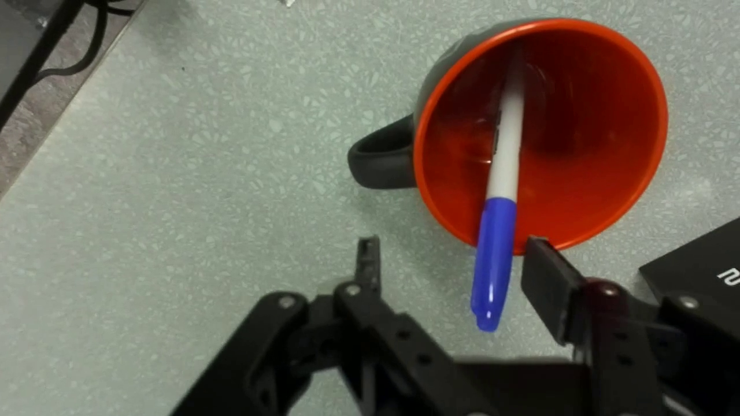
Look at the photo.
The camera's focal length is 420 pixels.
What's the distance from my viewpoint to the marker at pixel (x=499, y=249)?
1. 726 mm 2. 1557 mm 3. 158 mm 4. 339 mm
3

